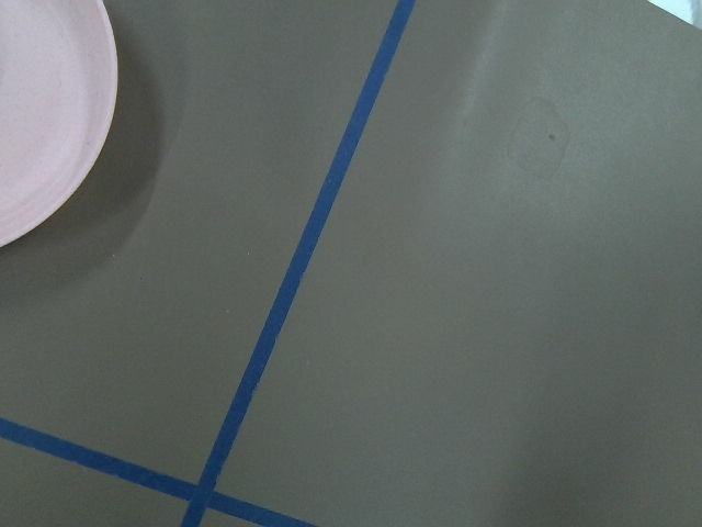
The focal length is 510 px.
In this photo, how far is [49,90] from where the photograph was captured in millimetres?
278

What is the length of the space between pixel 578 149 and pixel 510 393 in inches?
6.46

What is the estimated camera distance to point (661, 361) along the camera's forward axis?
340 millimetres

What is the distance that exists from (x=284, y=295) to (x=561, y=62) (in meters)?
0.234

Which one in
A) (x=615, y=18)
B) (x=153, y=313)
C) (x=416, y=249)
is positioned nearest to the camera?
(x=153, y=313)

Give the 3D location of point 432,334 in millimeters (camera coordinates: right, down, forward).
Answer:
(51, 42, 315)

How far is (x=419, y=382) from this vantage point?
31.4 cm

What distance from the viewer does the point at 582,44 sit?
334mm

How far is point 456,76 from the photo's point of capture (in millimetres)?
320

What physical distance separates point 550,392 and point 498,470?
0.059m

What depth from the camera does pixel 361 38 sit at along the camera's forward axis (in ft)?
1.020

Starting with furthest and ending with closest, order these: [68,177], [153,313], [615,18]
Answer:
[615,18], [153,313], [68,177]

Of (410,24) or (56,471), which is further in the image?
(410,24)

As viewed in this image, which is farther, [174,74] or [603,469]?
[603,469]

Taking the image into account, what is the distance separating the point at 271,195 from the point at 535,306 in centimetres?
18.0

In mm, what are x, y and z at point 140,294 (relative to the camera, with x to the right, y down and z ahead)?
(-119, 17, 290)

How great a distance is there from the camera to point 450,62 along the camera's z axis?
320 mm

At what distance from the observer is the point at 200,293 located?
295 mm

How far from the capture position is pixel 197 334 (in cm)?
29.4

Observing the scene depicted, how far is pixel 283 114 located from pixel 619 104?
0.726 ft

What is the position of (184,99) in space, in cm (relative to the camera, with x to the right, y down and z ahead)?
(-9.6, -9.6, 29.4)

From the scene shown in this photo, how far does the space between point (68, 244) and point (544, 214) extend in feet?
0.939

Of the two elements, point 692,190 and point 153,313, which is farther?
point 692,190
